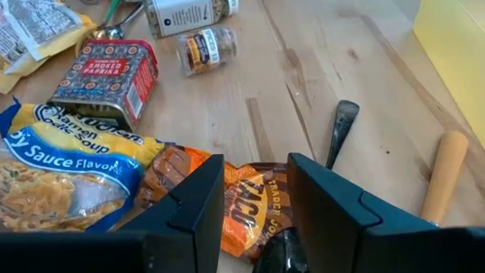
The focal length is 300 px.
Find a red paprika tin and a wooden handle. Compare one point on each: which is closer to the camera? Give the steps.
Red paprika tin: at (110, 79), depth ≈ 25.2 cm
Wooden handle: at (442, 177), depth ≈ 22.4 cm
Comparison: 22.4 < 25.2
Closer: wooden handle
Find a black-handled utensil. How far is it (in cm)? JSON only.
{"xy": [341, 125], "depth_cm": 26.4}
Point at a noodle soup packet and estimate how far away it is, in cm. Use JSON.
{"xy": [49, 172], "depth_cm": 19.2}
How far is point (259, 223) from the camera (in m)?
0.207
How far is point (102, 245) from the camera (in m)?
0.035
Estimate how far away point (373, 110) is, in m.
0.278
